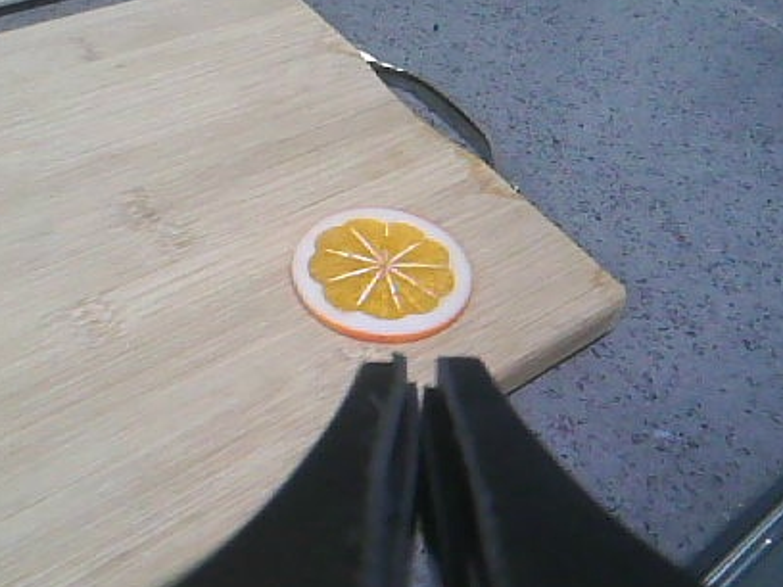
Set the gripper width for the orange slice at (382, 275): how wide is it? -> 5.7 centimetres
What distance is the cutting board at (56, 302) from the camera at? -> 28.7 centimetres
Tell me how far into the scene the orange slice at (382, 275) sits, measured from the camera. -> 30.1 centimetres
